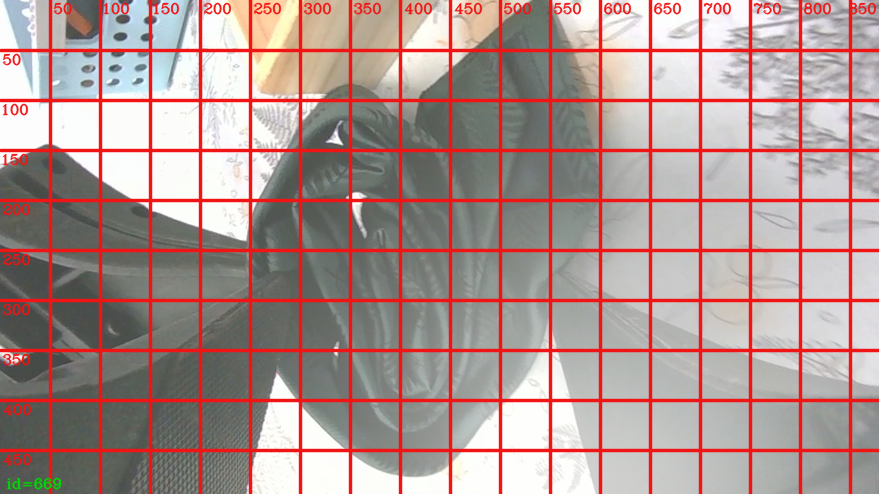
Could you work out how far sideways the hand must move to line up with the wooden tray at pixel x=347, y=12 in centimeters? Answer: left: 2.2
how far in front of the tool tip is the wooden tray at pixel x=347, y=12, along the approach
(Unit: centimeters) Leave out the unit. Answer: 6.3
